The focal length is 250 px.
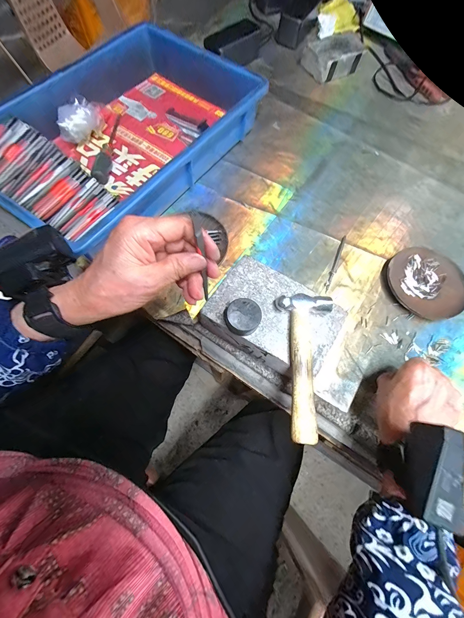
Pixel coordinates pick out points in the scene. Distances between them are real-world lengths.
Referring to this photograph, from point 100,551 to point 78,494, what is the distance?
57 mm

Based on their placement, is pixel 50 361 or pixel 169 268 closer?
pixel 169 268

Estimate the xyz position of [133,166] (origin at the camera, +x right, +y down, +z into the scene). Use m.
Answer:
(-0.169, -0.243, 0.424)

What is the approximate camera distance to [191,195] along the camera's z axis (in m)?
0.42

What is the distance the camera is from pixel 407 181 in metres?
0.46

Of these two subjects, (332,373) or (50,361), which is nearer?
(50,361)

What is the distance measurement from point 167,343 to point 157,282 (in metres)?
0.21

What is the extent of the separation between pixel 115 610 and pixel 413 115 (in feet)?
2.77

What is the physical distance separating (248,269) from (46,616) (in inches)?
12.03

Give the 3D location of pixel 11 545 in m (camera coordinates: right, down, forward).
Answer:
(-0.143, 0.153, 0.161)

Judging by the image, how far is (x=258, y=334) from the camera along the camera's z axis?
27.9 centimetres

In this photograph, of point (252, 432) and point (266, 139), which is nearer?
point (252, 432)

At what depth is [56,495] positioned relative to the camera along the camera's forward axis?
21.8 centimetres

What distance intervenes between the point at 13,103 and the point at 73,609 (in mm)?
537

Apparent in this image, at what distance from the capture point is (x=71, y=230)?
36.8cm

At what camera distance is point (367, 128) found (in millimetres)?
496

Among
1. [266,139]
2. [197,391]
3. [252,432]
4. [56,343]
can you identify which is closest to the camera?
[56,343]

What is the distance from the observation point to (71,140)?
1.362ft

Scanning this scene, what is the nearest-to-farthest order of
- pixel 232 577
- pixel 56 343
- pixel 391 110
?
pixel 56 343, pixel 232 577, pixel 391 110

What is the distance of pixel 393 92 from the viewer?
1.809ft

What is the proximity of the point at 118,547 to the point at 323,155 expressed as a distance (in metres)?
0.61

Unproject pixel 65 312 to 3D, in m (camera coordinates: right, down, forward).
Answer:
(-0.130, 0.003, 0.194)

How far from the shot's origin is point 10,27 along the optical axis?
1150 mm
